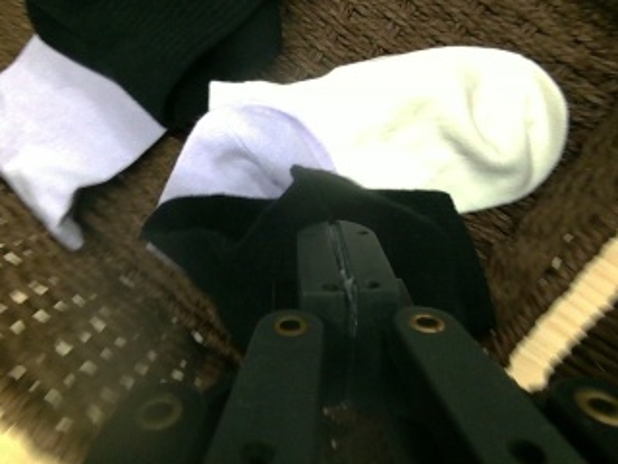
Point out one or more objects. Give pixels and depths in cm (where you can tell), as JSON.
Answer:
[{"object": "black sock", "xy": [224, 258]}, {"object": "white sock", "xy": [427, 116], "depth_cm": 19.7}]

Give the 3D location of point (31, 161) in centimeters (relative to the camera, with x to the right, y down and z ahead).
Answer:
(-13.6, -3.5, 20.0)

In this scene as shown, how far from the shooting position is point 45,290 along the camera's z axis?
0.164 m

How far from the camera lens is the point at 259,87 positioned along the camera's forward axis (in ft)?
0.645

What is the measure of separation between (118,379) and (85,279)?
61 mm

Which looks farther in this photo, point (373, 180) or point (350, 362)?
point (373, 180)

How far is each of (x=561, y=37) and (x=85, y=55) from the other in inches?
8.93

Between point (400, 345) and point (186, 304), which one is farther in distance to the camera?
point (186, 304)

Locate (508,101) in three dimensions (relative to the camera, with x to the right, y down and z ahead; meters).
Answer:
(0.091, -0.060, 0.195)

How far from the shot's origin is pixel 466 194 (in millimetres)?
206

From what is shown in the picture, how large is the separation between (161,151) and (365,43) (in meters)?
0.117

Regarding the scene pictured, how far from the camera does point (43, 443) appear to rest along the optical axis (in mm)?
112

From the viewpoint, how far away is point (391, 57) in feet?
0.669

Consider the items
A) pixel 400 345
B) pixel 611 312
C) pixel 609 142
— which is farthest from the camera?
pixel 609 142

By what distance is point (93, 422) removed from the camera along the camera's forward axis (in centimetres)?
12.9

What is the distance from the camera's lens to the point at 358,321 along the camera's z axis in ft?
0.266

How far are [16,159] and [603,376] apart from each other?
25.2 centimetres

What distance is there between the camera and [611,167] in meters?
0.167
